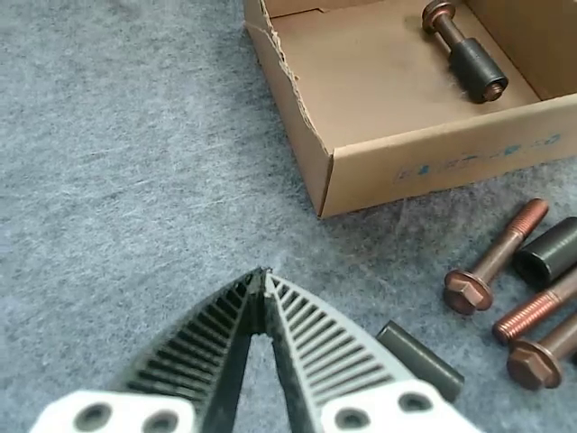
Comparing pixel x=503, y=302 with pixel x=152, y=55, the nearer to the camera is pixel x=503, y=302.
The scene depth at pixel x=306, y=69 is 9.5 inches.
In the depth comparison of pixel x=211, y=19 and pixel x=88, y=304, the closer one is pixel x=88, y=304.
Judging by eye, pixel x=119, y=90 is 9.2 inches from the camera.
